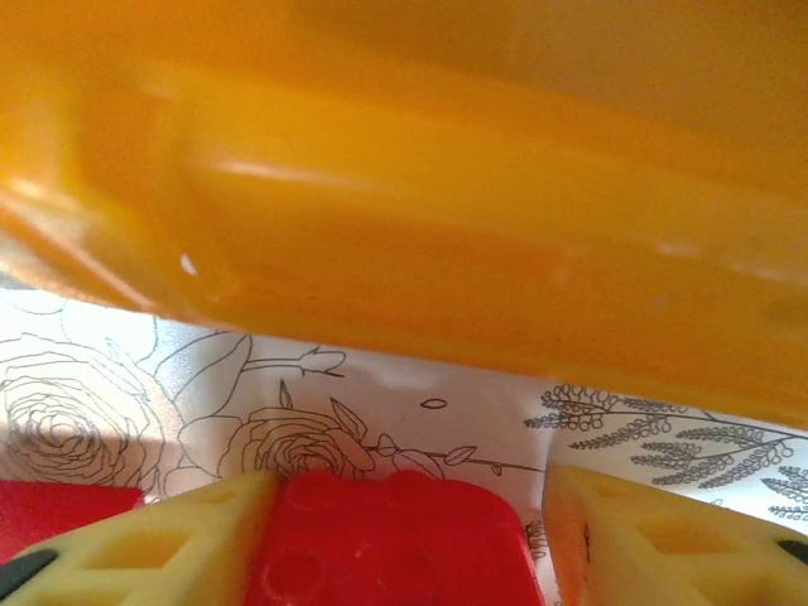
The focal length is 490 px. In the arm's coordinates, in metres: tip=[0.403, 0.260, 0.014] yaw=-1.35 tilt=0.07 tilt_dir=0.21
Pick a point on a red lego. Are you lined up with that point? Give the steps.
Red lego: at (379, 554)
Spot straight below the gripper: (414, 490)
Offset right in the picture ≈ -0.006 m
Offset up in the picture ≈ 0.002 m
Picture right, in the arm's axes = (cos(yaw), sin(yaw)) = (cos(-1.35), sin(-1.35)) = (0.219, -0.976)
Picture up, in the arm's axes = (-sin(yaw), cos(yaw)) = (0.976, 0.219)
Move = offset right × picture right + offset up × picture up = -0.006 × (0.219, -0.976) + 0.002 × (0.976, 0.219) = (0.001, 0.006) m
Target = tip + move = (0.403, 0.260) + (0.001, 0.006) = (0.404, 0.266) m
Distance to move = √(0.001² + 0.006²) = 0.006 m
Lined up (within 0.02 m)? 0.006 < 0.02, so yes
